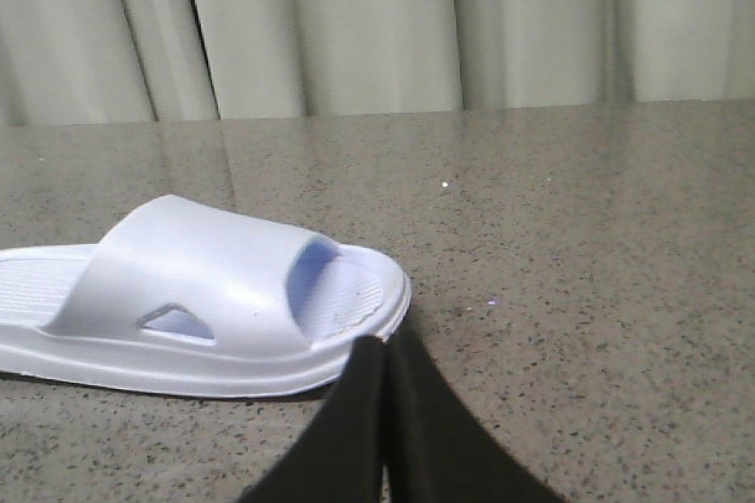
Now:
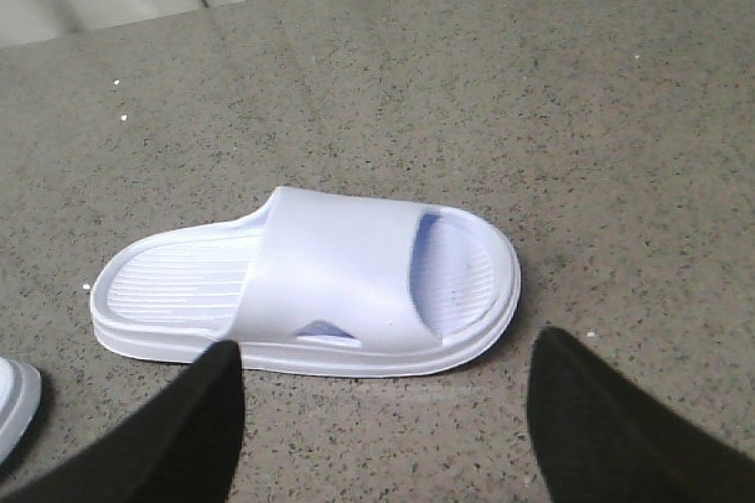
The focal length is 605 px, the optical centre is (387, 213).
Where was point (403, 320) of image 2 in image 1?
[272, 312]
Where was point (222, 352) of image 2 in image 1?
on the gripper
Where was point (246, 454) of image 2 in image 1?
[33, 468]
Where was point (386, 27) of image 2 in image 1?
[323, 145]
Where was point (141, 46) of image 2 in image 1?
[79, 139]
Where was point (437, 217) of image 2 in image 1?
[334, 255]
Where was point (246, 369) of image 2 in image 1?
[70, 383]
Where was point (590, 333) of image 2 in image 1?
[479, 371]
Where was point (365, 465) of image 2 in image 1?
[182, 485]
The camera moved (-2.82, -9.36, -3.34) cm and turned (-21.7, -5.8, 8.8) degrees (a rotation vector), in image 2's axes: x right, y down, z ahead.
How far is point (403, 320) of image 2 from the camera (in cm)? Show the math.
Same point in image 1: (272, 312)
Lens distortion: small
Corrected for the turn = (272, 312) rotated by (21.7, 5.8, -8.8) degrees = (333, 93)
Parallax in y = 93 − 320 = -227 px
Pixels from centre = 93 − 213 = -120 px
Depth = (focal length × move down − pixels from centre × move ahead) / parallax = (605 × (-9.36) − (-120) × (-3.34)) / (-227) = (-5662.8 − 400.8) / (-227) = -6063.6 / (-227) = 26.7 cm
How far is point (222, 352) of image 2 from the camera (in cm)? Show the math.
Same point in image 1: it moves with the camera, so can't triangulate
Depth ≈ 10.5 cm
